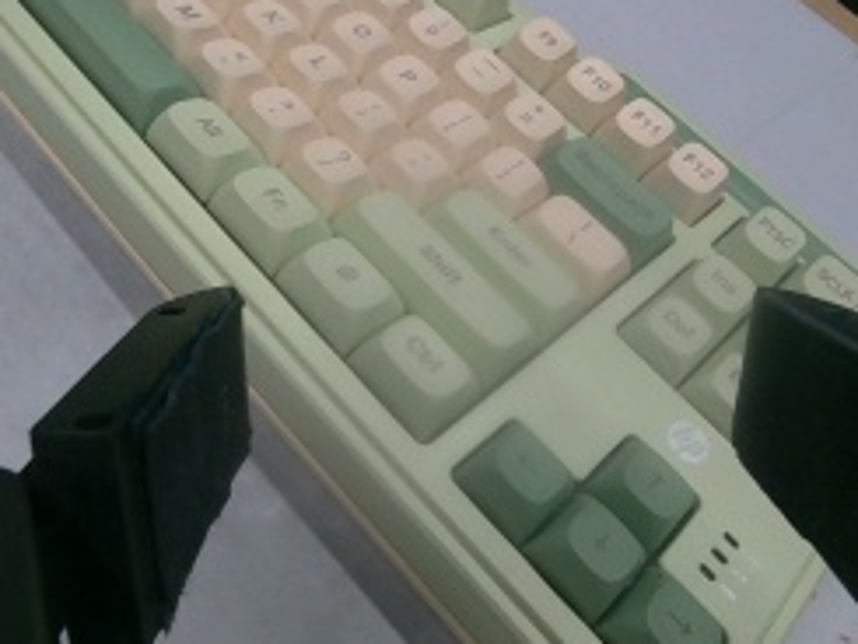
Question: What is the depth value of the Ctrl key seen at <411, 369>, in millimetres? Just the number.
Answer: 149

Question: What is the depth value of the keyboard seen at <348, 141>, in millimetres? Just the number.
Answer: 183

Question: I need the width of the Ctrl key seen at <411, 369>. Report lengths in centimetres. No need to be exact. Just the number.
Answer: 2

